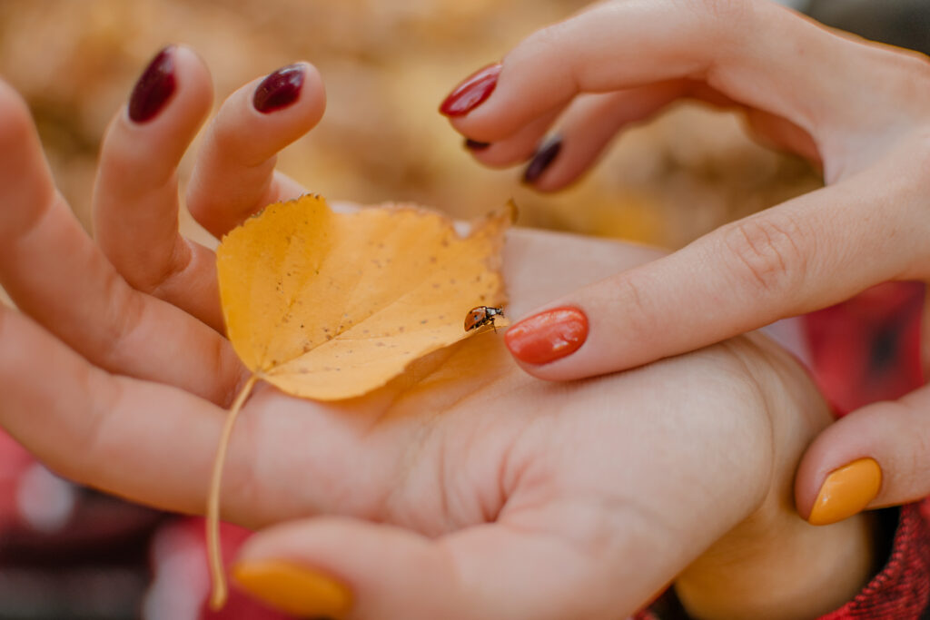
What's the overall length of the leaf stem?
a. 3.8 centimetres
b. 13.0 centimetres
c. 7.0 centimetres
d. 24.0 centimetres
a.
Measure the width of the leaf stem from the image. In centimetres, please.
0.2 centimetres
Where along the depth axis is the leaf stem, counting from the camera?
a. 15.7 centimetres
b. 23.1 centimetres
a.
